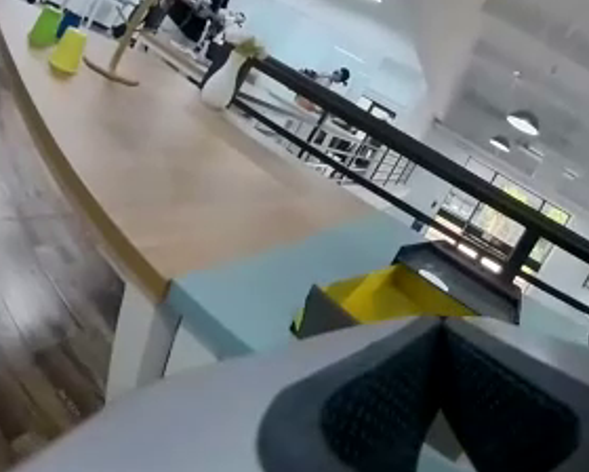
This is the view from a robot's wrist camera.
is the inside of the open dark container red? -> No, the inside of the container is yellow.
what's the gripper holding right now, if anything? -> Nothing, it's empty
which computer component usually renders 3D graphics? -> The GPU
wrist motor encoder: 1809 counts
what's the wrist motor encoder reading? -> 1809 counts
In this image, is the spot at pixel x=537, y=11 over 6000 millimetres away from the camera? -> No.
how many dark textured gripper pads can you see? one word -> Two
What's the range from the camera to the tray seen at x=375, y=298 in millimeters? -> 436
